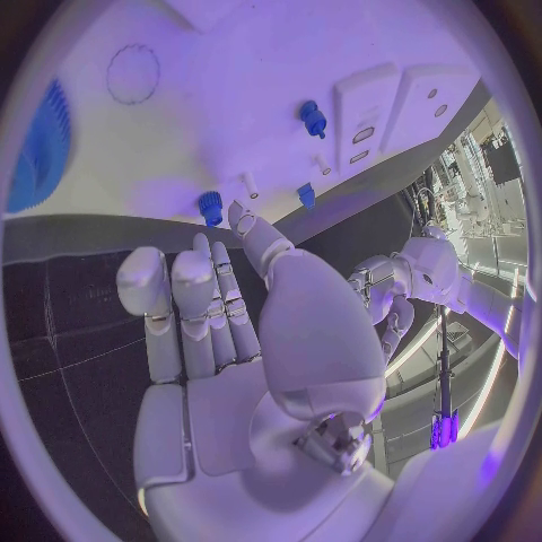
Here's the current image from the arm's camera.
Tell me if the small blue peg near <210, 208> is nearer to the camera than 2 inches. nope
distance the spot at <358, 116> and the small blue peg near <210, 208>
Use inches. 5.6
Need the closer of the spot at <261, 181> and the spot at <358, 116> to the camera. spot at <358, 116>
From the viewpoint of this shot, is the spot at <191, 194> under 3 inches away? nope
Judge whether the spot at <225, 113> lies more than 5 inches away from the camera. nope
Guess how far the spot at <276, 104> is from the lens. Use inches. 2.8
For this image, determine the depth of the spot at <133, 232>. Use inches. 4.5
